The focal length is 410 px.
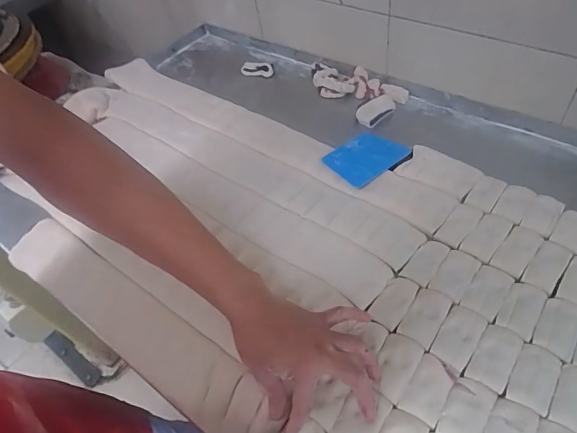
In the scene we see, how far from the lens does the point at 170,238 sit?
37.6 centimetres

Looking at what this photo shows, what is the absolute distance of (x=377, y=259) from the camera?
1.669 ft

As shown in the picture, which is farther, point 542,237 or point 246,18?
point 246,18

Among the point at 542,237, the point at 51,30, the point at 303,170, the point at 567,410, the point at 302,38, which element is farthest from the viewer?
the point at 51,30

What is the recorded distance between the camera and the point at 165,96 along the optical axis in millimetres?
821

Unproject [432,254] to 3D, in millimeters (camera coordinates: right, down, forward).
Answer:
(179, 48, 502)

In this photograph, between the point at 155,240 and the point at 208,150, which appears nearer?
the point at 155,240

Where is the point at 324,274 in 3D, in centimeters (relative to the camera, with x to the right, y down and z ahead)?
(4.5, 7.1, 51.0)

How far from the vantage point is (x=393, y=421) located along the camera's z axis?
1.295 ft

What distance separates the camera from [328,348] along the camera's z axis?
0.392 metres

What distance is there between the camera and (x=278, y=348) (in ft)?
1.233

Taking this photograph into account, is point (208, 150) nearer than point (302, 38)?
Yes

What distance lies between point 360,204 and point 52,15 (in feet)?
4.238

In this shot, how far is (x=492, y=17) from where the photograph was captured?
0.810 meters

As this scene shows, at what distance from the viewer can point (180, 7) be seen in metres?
0.991

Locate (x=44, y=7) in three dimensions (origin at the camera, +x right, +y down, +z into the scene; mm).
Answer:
(-757, -651, 1333)

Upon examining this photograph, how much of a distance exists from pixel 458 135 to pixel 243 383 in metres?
0.502

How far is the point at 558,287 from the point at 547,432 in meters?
0.161

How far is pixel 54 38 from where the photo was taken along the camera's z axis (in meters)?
1.365

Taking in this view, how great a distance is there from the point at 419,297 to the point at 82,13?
133.7 centimetres

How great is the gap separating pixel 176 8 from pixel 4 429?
0.916m

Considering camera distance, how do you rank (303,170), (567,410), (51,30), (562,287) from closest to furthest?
(567,410), (562,287), (303,170), (51,30)

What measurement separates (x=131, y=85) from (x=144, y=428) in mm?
630
